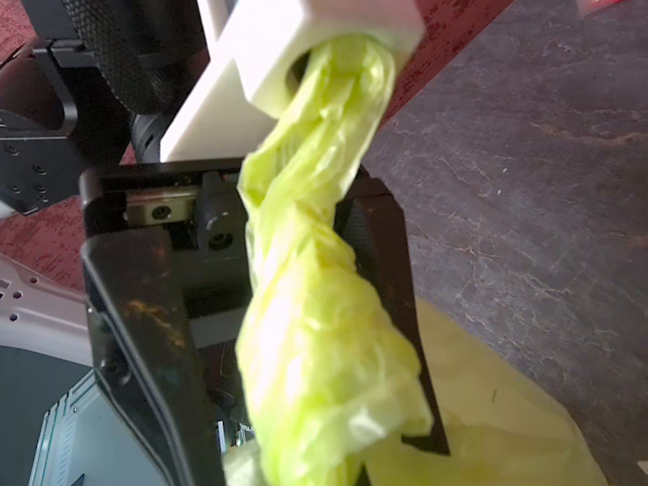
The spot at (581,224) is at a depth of 0.41 meters.
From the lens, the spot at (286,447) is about 0.08 meters away.
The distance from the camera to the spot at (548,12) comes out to 0.57 meters.
